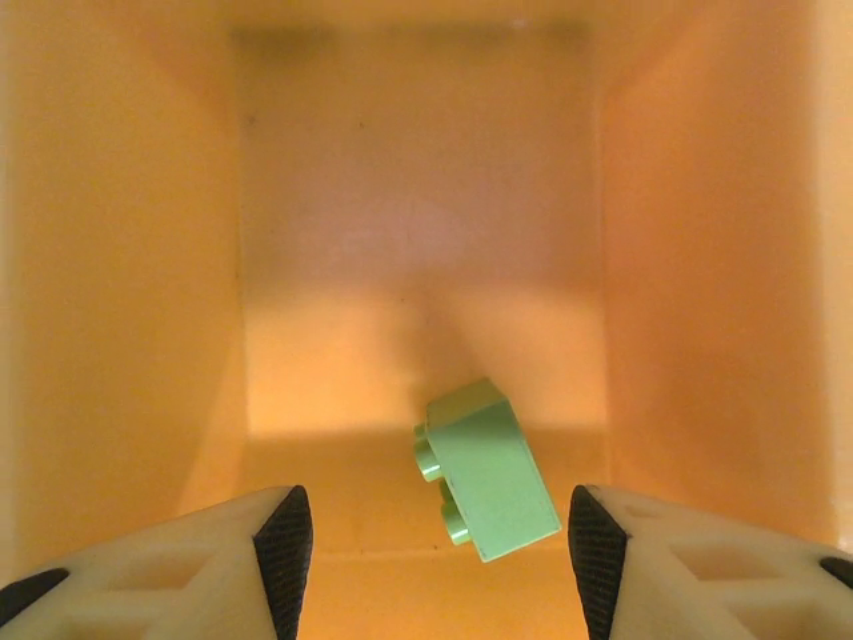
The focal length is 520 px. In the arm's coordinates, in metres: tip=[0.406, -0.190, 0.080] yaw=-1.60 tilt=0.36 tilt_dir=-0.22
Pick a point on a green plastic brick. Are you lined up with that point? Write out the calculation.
Green plastic brick: at (472, 447)
Going straight down, the gripper lands at: (432, 459)
Offset right in the picture ~ 0.010 m
Offset up in the picture ~ 0.002 m
Picture right, in the arm's axes = (cos(yaw), sin(yaw)) = (cos(-1.60), sin(-1.60)) = (-0.029, -1.000)
Picture up, in the arm's axes = (-sin(yaw), cos(yaw)) = (1.000, -0.029)
Move = offset right * picture right + offset up * picture up = 0.010 * (-0.029, -1.000) + 0.002 * (1.000, -0.029) = (0.002, -0.010) m
Target = tip + move = (0.406, -0.190) + (0.002, -0.010) = (0.408, -0.200) m
Length of the move = sqrt(0.002**2 + (-0.010)**2) = 0.010 m
Lined up (within 0.02 m)? 0.010 < 0.02, so yes
